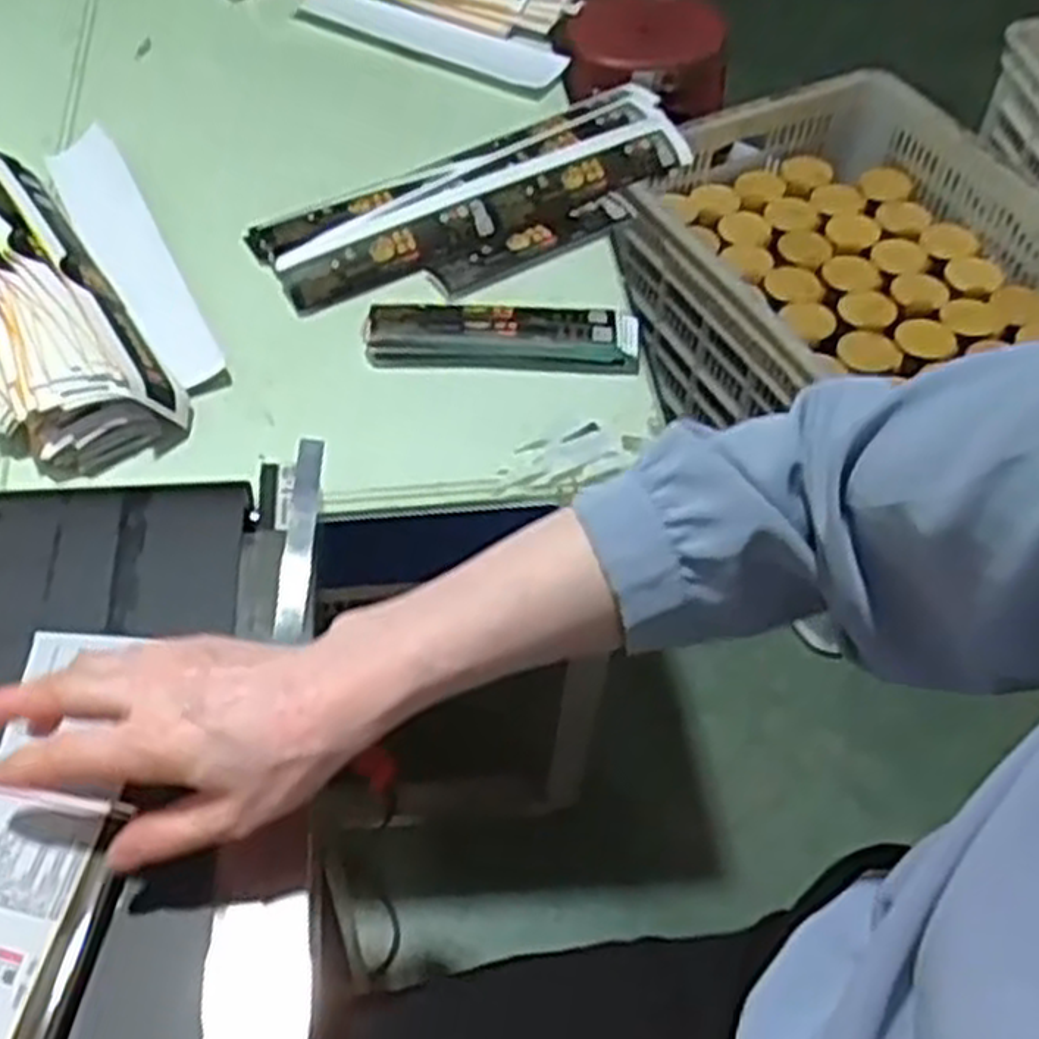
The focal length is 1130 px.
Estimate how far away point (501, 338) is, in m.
0.869
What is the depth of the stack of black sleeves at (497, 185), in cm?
98.3
